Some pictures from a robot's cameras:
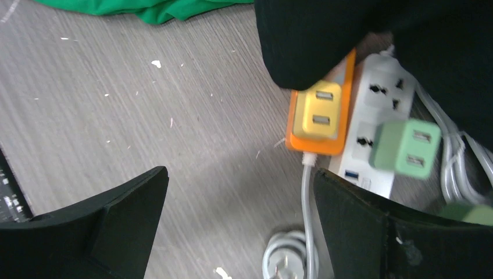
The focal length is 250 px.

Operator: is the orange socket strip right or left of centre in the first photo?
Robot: right
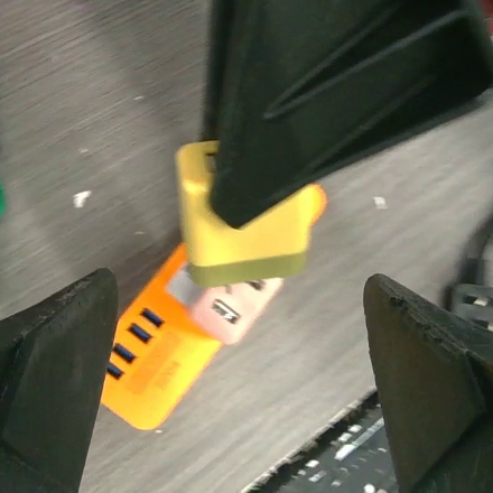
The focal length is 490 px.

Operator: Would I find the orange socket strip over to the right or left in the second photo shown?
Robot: left
